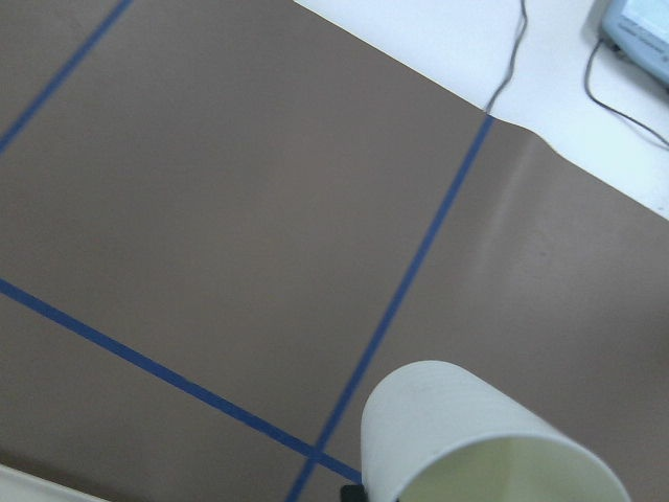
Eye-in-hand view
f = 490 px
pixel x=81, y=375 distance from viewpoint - 17.1in.
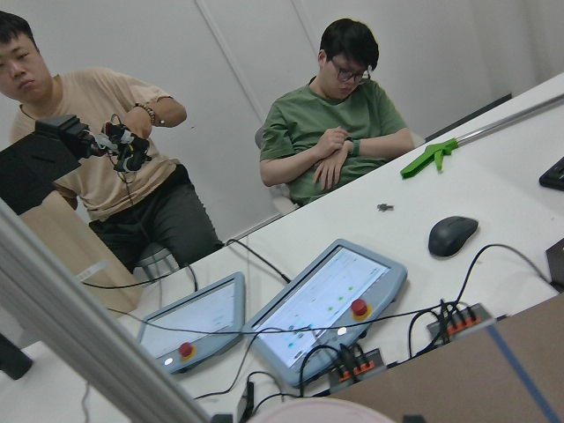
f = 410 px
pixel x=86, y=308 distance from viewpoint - 16.2in.
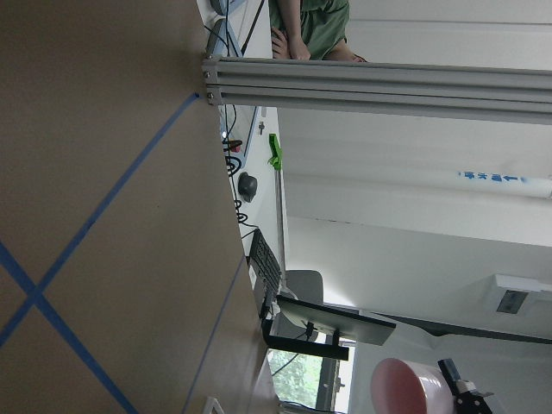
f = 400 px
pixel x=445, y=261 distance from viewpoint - 97.7in.
